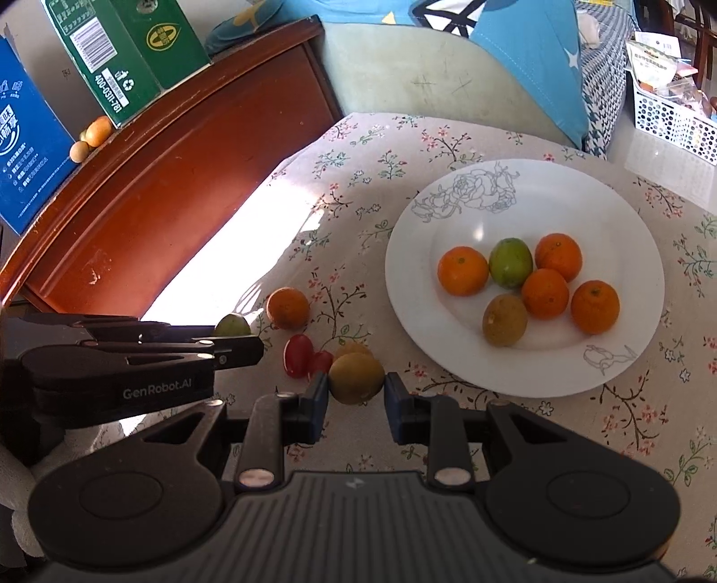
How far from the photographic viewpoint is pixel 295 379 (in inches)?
8.92

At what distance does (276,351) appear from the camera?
24.6 cm

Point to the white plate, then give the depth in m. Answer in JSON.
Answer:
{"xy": [464, 344], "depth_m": 0.189}

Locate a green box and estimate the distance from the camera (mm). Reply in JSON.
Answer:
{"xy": [130, 58], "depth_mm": 195}

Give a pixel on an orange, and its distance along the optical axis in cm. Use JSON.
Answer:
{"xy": [288, 308], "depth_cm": 23.8}

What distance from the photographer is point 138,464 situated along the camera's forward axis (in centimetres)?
5.3

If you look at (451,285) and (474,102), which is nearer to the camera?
(451,285)

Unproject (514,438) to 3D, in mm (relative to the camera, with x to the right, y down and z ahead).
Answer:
(37, 32, 66)

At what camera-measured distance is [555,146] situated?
255 mm

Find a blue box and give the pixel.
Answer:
[27, 148]

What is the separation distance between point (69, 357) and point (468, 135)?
1.227ft

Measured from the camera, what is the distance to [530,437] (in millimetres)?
72

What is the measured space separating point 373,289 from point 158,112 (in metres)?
0.271

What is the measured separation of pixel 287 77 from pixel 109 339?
36.0cm

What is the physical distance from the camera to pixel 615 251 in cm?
18.3

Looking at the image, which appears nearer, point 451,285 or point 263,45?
point 451,285

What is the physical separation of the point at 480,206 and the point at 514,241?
70 millimetres

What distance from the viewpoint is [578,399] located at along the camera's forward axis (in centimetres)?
15.5

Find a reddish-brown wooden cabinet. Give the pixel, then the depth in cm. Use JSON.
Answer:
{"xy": [179, 180], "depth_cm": 31.4}

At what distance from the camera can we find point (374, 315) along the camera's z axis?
0.236 m

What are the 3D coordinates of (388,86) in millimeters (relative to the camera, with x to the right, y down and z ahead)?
(43, -265, 349)

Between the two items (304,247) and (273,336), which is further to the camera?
(304,247)

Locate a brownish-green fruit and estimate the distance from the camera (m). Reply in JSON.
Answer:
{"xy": [357, 378], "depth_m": 0.137}
